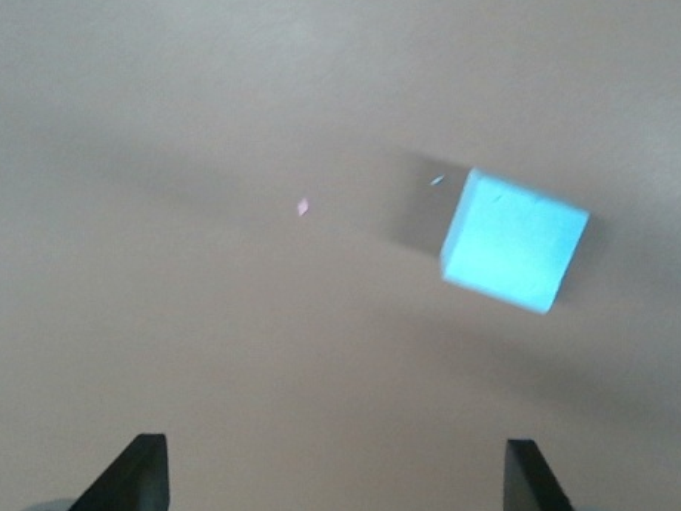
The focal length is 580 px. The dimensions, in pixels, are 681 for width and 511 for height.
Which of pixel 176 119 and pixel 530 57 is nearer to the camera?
pixel 530 57

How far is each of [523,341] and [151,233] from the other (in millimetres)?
264

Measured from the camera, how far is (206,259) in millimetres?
402

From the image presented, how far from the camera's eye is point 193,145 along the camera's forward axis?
38.2 centimetres

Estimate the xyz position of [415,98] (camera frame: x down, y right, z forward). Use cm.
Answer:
(-9.7, 4.7, 35.2)

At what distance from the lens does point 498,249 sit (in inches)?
12.16

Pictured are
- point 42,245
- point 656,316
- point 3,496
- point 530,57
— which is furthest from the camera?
point 3,496

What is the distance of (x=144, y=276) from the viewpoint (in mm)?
412

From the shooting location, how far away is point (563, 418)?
389 millimetres

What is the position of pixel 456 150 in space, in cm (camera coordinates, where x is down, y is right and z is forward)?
(-6.6, 7.3, 35.6)

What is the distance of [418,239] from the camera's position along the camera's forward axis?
14.73 inches

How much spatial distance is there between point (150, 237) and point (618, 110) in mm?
315

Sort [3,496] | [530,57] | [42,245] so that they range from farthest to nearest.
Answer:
1. [3,496]
2. [42,245]
3. [530,57]

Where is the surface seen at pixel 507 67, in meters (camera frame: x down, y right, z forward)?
(-0.114, 0.101, 0.339)

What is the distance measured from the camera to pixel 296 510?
44.2 cm

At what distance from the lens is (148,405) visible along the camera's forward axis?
43.9cm

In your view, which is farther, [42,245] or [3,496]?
[3,496]

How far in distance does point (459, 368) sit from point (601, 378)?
9.6cm

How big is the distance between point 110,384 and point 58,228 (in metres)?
0.12

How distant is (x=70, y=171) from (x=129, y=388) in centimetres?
16.4

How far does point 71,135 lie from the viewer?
39.4cm

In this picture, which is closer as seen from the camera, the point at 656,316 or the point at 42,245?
the point at 656,316

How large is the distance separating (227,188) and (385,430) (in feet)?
0.67
